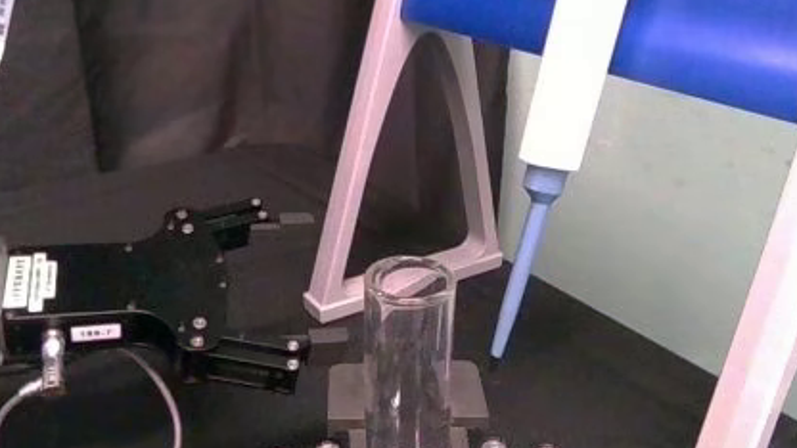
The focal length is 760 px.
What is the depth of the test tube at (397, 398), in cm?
13.9
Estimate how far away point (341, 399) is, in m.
0.148
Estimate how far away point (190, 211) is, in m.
0.387
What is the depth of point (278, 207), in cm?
69.0
